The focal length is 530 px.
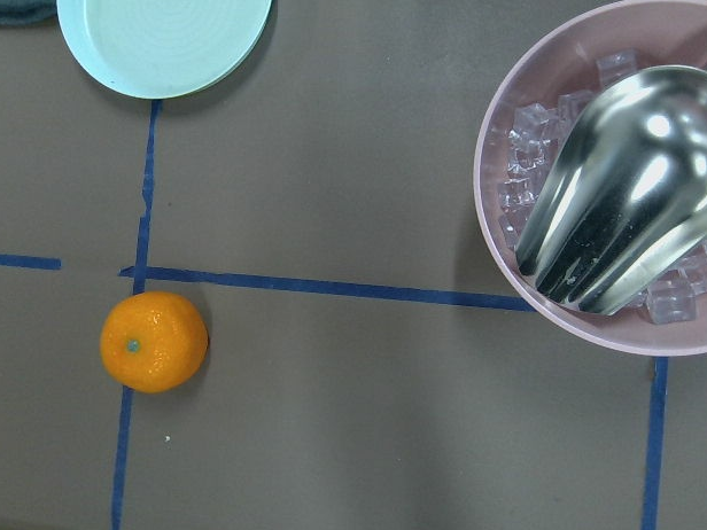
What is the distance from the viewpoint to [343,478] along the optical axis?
1.335 feet

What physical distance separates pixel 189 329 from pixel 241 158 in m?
0.14

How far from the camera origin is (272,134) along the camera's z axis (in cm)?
42.6

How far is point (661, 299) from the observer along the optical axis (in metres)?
0.33

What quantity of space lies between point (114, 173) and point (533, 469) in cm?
40.5

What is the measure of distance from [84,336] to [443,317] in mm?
296

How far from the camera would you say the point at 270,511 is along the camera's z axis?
1.360 feet

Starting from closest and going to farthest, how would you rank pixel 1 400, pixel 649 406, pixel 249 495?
pixel 649 406 < pixel 249 495 < pixel 1 400

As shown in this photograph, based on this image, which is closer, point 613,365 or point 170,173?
point 613,365

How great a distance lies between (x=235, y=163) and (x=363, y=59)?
0.429ft

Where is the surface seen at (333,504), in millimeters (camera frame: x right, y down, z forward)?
(-15, 184, 408)

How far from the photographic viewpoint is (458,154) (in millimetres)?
403

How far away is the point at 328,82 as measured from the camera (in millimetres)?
421

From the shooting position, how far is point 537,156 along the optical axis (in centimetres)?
35.5

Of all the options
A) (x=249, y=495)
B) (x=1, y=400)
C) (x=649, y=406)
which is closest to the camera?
(x=649, y=406)

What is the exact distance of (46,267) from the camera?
17.78 inches

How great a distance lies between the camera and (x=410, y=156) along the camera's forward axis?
40.9 centimetres

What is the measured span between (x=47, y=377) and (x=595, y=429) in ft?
1.43

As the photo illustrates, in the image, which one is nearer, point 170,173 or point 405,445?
point 405,445

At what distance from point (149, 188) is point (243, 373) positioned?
0.561ft

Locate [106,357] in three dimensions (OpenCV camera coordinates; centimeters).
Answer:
(-17.9, 6.7, 38.5)

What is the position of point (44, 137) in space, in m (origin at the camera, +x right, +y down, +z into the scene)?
(-0.266, -0.110, 0.457)

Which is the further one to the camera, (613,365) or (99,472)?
(99,472)
